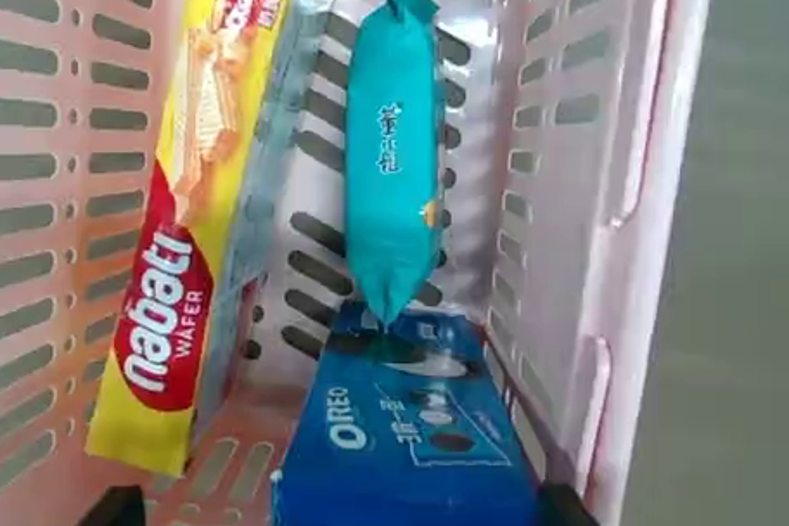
- Tell me the gap between the fingertips and the blue-and-white pouch.
- 1.8 centimetres
- Gripper needs to go left or right to reach the yellow packet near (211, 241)?
- left
- What's the range from the camera to the yellow packet?
- 21.6 centimetres
